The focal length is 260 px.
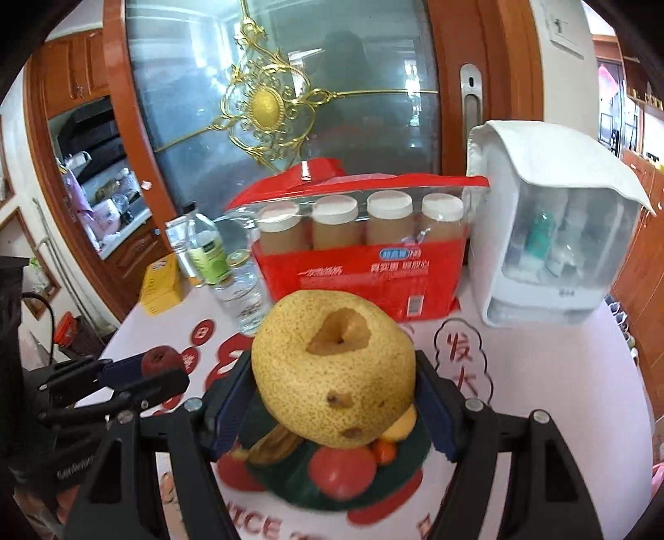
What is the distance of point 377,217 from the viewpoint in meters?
0.28

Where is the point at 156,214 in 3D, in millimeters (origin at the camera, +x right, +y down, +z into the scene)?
(-455, -184, 520)

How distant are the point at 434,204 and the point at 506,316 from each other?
219 mm

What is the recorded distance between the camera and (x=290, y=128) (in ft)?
1.24

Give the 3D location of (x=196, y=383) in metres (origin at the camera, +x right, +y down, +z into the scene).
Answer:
(-0.222, 0.158, 0.347)

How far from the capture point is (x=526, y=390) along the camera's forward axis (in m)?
0.25

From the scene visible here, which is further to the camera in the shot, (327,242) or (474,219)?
(474,219)

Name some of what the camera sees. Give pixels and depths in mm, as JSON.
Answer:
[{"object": "plate", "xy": [374, 494], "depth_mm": 193}, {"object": "red apple", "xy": [343, 472], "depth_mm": 187}, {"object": "large yellow speckled pear", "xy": [334, 370], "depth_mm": 80}]

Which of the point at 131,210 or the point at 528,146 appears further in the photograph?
the point at 131,210

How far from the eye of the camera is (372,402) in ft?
0.25

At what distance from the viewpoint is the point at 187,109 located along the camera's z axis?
0.36 meters

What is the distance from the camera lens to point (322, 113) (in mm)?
355

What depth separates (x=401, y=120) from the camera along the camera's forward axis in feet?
1.13

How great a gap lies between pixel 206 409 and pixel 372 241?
0.839ft

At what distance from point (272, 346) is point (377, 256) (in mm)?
224

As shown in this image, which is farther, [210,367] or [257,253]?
[210,367]

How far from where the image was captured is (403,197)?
27.3 cm

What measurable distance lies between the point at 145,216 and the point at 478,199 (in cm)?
161.1
